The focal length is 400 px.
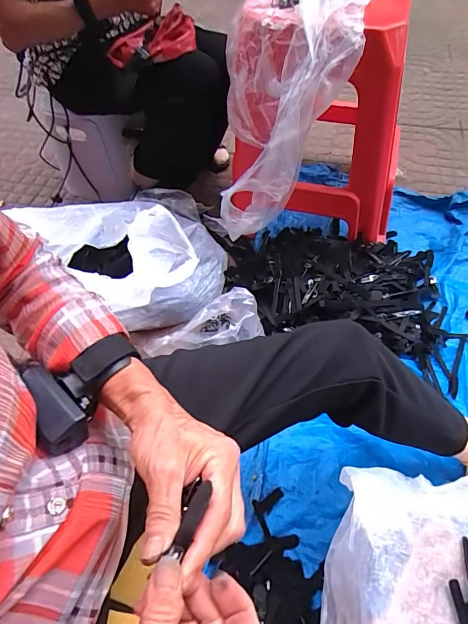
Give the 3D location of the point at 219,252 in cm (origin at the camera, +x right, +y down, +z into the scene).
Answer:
(-3.3, -15.3, 101.3)

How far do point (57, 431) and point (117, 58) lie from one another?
30.99 inches

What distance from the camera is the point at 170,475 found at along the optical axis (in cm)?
27.8

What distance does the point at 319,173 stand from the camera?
1141 millimetres

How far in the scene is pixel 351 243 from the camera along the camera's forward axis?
0.91 m

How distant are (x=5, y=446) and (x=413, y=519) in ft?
1.41

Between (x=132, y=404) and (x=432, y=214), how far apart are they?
1.03m

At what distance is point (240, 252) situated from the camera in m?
1.02

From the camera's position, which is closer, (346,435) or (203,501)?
(203,501)

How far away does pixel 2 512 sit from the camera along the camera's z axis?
239 millimetres

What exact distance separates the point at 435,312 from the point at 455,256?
19.7 cm

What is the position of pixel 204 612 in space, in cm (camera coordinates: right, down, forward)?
(-1.6, 17.8, 25.0)

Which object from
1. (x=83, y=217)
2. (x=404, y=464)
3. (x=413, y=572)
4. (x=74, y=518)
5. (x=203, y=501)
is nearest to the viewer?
(x=203, y=501)

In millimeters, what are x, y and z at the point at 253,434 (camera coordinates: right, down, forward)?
(26, 144, 482)

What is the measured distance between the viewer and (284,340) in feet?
1.65

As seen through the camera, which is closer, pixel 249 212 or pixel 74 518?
pixel 74 518

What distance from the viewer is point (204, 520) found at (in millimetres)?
255

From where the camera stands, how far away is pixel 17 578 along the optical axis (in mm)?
281

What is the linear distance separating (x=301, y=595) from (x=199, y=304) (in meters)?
0.57

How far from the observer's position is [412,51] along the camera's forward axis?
161.6 cm

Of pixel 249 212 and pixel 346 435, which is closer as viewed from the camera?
pixel 346 435

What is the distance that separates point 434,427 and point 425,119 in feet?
3.96

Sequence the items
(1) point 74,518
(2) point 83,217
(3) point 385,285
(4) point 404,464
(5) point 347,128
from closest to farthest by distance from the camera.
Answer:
1. (1) point 74,518
2. (4) point 404,464
3. (3) point 385,285
4. (2) point 83,217
5. (5) point 347,128
